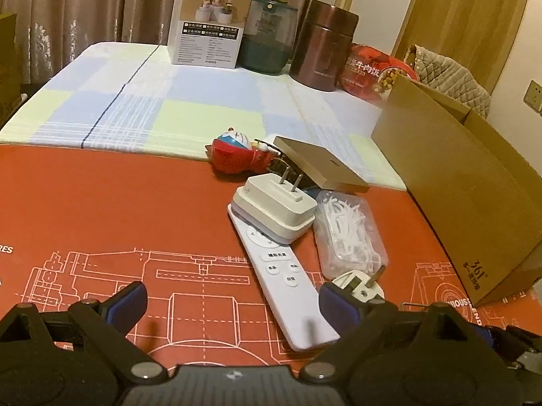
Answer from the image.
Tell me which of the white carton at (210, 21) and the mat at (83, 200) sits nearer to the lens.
the mat

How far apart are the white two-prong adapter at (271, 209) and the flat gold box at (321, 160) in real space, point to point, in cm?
11.2 centimeters

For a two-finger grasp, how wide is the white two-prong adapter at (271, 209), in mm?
67 millimeters

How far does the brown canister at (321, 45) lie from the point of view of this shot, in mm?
523 millimeters

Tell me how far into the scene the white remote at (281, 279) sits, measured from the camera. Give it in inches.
8.1 inches

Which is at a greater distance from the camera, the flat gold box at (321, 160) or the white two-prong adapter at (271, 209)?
the flat gold box

